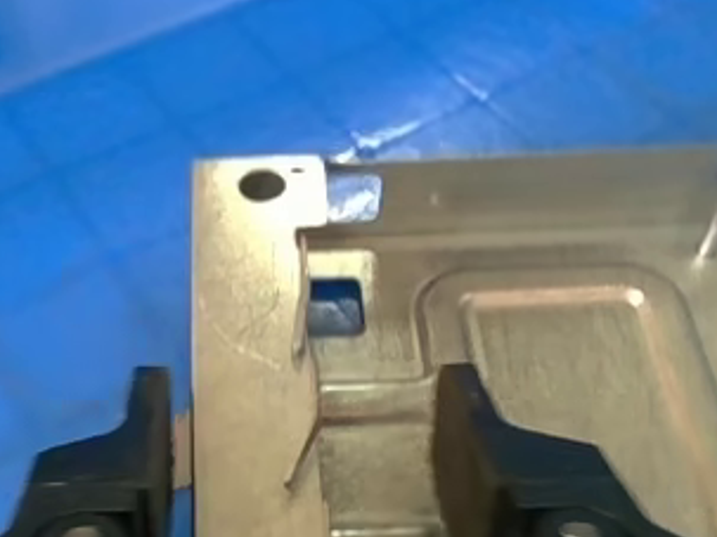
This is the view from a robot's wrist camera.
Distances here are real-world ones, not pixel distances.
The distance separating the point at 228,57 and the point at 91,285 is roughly 0.104 m.
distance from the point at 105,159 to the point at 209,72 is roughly 0.050 m
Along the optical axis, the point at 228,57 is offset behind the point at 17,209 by 0.050 m.
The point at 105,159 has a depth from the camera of 0.305 m.
